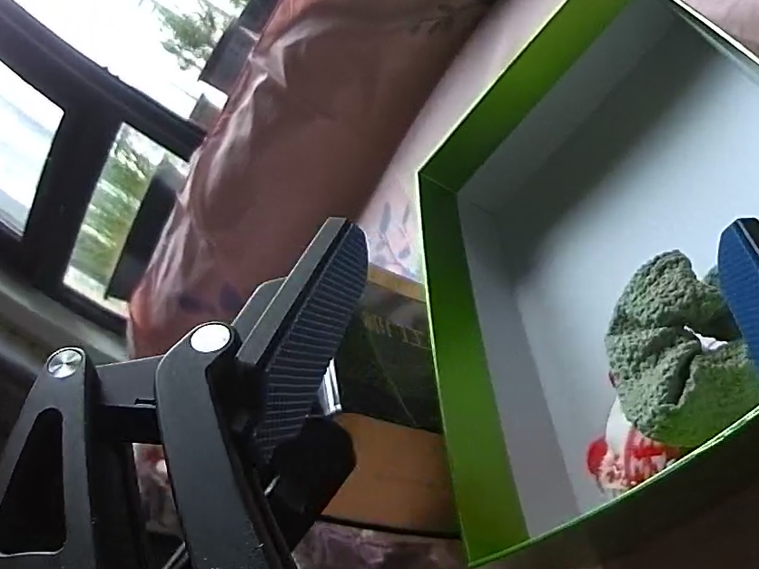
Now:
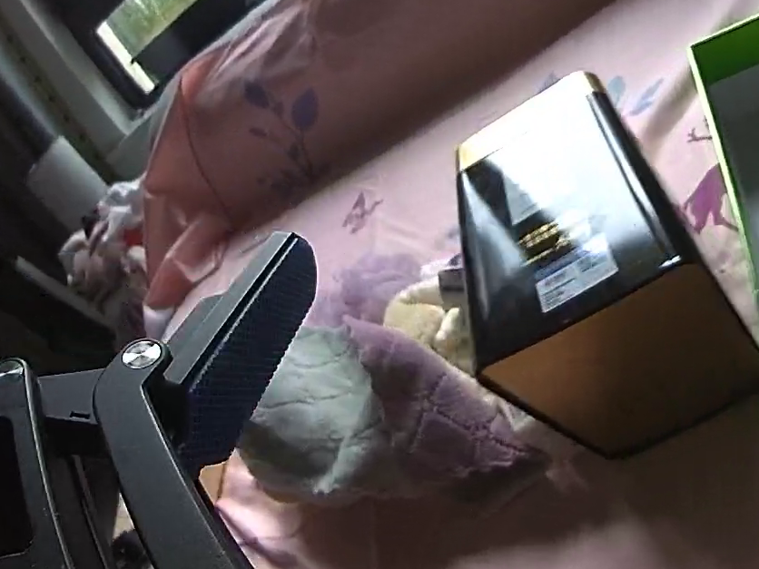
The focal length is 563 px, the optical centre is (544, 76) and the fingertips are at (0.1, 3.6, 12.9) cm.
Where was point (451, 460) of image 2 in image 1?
[354, 564]
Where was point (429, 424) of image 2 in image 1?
[329, 541]
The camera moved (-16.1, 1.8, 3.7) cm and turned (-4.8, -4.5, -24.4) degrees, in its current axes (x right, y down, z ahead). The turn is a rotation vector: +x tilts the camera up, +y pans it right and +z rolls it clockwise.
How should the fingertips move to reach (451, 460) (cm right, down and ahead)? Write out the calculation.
Same point in image 1: (354, 564)
Lens distortion: too large to triangulate
Depth ≈ 22.8 cm
Right of the camera ≈ -4.6 cm
Down from the camera ≈ 19.1 cm
Offset = (right, down, depth) - fingertips = (-4.6, 19.1, 22.8) - (0.1, 3.6, 12.9) = (-4.7, 15.5, 9.9) cm
Would closing now pinch that exact spot? no
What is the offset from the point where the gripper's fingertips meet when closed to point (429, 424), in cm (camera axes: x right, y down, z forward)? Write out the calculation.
Same point in image 1: (329, 541)
Lens distortion: too large to triangulate
Depth ≈ 23.8 cm
Right of the camera ≈ -5.7 cm
Down from the camera ≈ 17.4 cm
Offset = (right, down, depth) - fingertips = (-5.7, 17.4, 23.8) - (0.1, 3.6, 12.9) = (-5.8, 13.8, 10.9) cm
Would closing now pinch that exact spot? no
